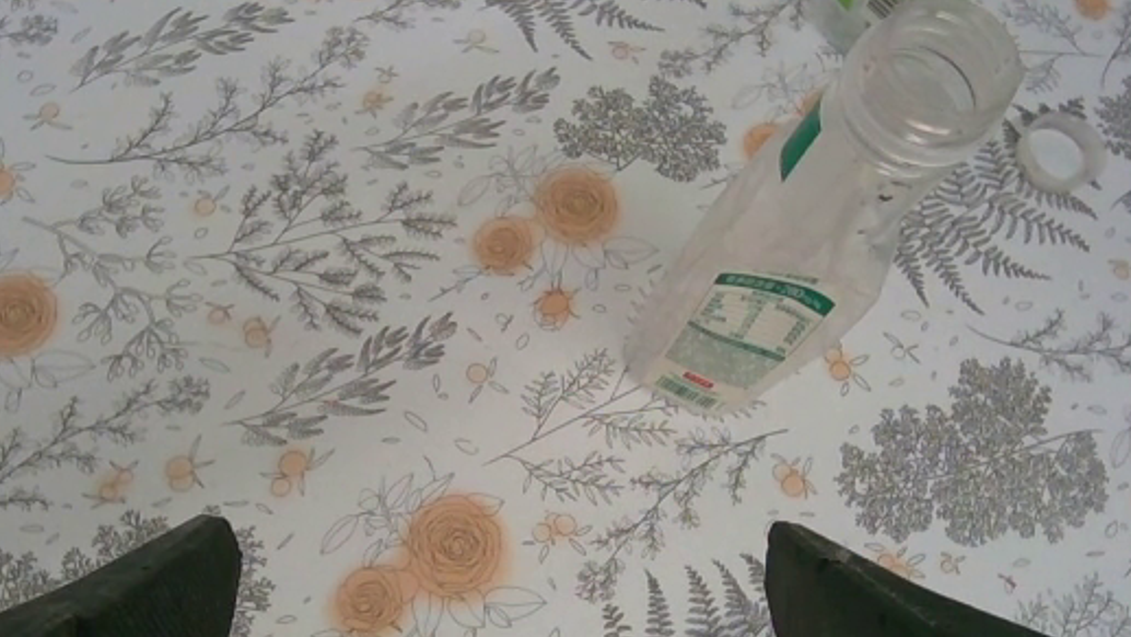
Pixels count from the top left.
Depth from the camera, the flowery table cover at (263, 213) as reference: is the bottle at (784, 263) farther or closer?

closer

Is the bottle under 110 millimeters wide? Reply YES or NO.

YES

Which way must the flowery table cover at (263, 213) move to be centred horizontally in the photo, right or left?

right

